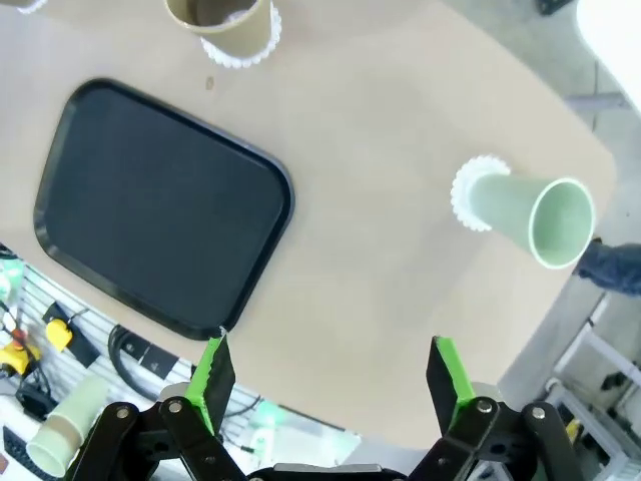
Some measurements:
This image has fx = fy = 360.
1. Report the depth value at the spot at (567,64). I need it in millimeters. Answer in a sentence.
It's roughly 1223 millimeters from the lens.
2. Please report the distance between the lens and the spot at (491,331). I need it in millimeters. Tell me briefly.
Looks like 506 millimeters.
3. Is the spot at (90,322) less than 1000 millimeters out from the lens?
Yes.
4. Depth estimate for the spot at (556,105), please. I need it in millimeters. Tell me briefly.
Roughly 410 millimeters from the viewpoint.
5. The spot at (265,134) or the spot at (517,369), farther from camera? Answer in a sentence.
I think the spot at (517,369).
6. Distance from the spot at (517,369) to the spot at (491,331)? I need it in millimeters. Tell me briefly.
Best guess: 1458 millimeters.
7. What is the true 3D distance from the spot at (265,134) to the spot at (90,322)? I need it in millimeters. Tell me briefly.
~534 millimeters
